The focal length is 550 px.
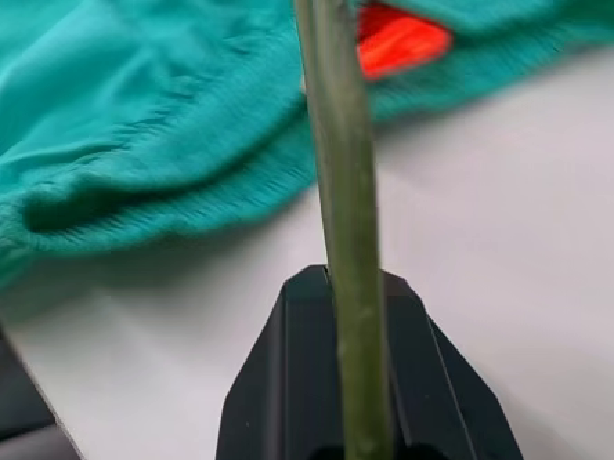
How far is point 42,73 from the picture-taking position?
0.611 feet

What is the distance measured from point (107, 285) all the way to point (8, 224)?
0.126ft

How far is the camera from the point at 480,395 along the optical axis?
0.217ft

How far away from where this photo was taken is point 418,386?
66 mm

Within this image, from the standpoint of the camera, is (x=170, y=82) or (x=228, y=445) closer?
(x=228, y=445)

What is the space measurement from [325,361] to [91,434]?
113 mm

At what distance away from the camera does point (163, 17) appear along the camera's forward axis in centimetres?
18.0

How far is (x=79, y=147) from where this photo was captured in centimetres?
16.2

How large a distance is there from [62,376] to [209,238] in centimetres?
6.0

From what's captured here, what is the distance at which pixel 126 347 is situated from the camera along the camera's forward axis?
15.7 cm

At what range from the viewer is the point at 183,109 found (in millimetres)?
166

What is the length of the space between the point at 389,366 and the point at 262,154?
0.11 metres

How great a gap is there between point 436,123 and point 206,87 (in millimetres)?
71

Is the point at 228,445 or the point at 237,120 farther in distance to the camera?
the point at 237,120

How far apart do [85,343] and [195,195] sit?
5.6 cm

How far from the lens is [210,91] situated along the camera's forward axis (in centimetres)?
16.8

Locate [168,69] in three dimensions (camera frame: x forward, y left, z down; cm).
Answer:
(17.4, 4.5, -5.2)

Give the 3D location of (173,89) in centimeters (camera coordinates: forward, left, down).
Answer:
(17.0, 4.2, -4.5)

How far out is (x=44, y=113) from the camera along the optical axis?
188 mm

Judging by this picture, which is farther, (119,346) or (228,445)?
(119,346)

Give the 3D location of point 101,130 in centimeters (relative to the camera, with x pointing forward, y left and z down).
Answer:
(16.7, 6.4, -3.1)
